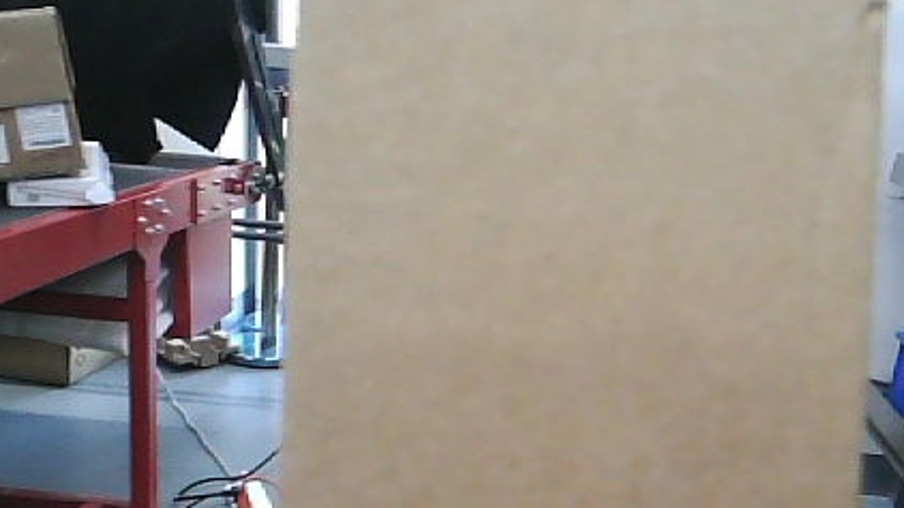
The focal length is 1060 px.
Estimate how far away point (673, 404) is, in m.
0.08
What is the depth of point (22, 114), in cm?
175.1
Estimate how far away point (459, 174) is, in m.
0.08
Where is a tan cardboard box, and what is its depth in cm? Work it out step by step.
Position in the image: (573, 361)
Edge pixels: (289, 324), (865, 347)
Span in the image = √((865 − 289)² + (347 − 324)²) = 576 px
Actual span ≈ 4.4 cm
Depth = focal length × actual span ÷ span in the image = 1060 × 4.4 ÷ 576 = 8.1 cm
